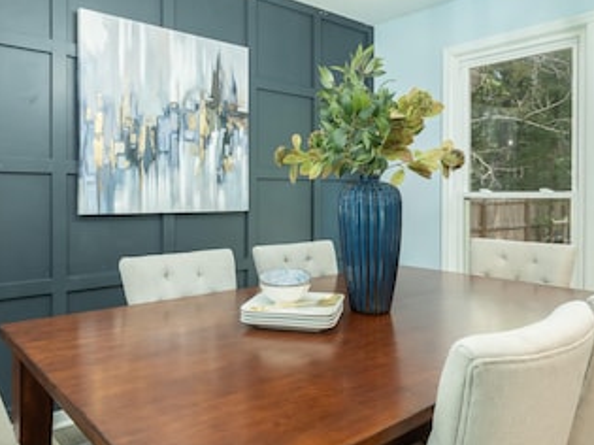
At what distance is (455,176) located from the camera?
141 inches

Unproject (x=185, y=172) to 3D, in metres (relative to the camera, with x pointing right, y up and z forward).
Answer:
(-0.66, 0.30, 2.88)

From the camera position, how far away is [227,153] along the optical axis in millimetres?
3053

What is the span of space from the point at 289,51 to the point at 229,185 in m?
1.12

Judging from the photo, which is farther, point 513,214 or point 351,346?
point 513,214

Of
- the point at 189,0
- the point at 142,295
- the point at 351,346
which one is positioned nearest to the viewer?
the point at 351,346

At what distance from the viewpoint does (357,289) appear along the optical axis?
5.21 ft

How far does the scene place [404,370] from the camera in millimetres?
1105

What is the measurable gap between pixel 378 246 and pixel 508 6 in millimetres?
2481

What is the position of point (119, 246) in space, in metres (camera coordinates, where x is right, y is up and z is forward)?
(-0.98, -0.13, 2.71)

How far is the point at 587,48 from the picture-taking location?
2869mm

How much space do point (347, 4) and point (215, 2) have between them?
1.04 m

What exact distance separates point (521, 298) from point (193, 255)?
1286mm

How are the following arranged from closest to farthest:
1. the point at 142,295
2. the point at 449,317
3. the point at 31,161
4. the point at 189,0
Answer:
the point at 449,317
the point at 142,295
the point at 31,161
the point at 189,0

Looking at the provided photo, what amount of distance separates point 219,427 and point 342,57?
346 centimetres

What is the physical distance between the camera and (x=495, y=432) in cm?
78

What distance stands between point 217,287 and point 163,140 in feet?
3.46

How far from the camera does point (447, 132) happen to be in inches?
142

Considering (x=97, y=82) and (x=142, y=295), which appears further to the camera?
(x=97, y=82)

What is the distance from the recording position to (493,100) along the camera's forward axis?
341 centimetres

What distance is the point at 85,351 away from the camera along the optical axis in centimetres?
120

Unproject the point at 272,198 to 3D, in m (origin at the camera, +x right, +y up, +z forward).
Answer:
(-0.18, 0.17, 3.44)

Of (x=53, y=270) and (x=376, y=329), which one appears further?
(x=53, y=270)
